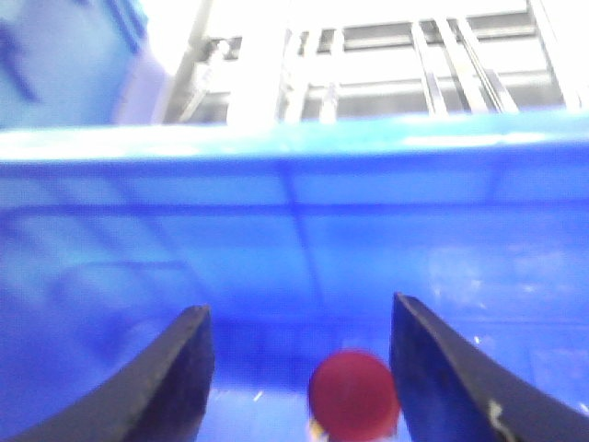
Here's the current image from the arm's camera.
The spot at pixel (219, 168) is at a depth of 15.3 cm.
The camera is separated from the spot at pixel (239, 162) by 15.0 cm.
The z-distance from the camera to the spot at pixel (262, 364) is 26.4 cm.
A string stretched from the spot at pixel (102, 119) to the spot at pixel (100, 151) would measure 23.7 cm.
The camera sees the spot at pixel (100, 151) at a depth of 15.7 cm.
